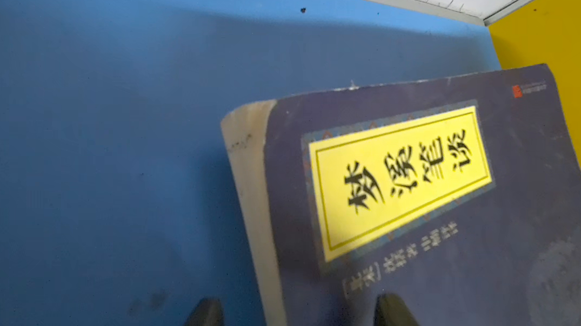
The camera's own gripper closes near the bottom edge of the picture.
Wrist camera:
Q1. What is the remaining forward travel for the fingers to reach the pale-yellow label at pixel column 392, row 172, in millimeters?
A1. 26 mm.

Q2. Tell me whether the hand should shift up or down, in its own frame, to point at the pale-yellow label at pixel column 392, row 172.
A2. Up.

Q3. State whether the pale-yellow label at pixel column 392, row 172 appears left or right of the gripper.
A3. Right.

